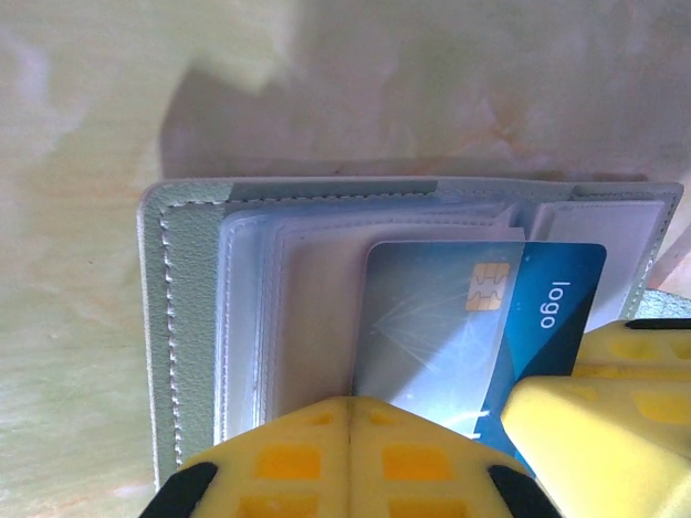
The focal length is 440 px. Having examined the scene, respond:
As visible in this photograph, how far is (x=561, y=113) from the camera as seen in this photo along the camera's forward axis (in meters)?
0.11

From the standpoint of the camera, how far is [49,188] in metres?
0.06

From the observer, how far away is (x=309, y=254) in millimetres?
75

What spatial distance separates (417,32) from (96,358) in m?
0.08

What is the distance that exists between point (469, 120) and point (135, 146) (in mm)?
66

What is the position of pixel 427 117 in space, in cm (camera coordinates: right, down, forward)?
(1.7, -2.9, 8.7)

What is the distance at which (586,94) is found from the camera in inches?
4.25

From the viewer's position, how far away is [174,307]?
7.1 centimetres

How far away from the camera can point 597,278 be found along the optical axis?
0.308ft

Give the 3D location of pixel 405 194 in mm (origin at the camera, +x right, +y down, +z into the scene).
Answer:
(12, -13, 88)

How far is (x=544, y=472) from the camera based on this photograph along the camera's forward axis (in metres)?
0.10

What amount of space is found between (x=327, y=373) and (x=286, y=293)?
0.83 inches

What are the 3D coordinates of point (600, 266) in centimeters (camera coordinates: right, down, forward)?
(5.5, 0.2, 9.3)

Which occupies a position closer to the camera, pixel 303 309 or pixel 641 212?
pixel 303 309

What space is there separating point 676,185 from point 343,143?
117mm

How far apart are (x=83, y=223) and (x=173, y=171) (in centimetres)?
1.5

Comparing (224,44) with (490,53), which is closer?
(224,44)

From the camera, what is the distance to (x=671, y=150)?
0.451 feet

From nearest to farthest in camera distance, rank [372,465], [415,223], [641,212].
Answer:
[372,465] < [415,223] < [641,212]

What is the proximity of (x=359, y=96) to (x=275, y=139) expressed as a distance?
0.02 m

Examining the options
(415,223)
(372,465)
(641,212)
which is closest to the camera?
(372,465)

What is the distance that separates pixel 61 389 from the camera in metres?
0.07

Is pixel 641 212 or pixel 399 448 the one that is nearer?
pixel 399 448
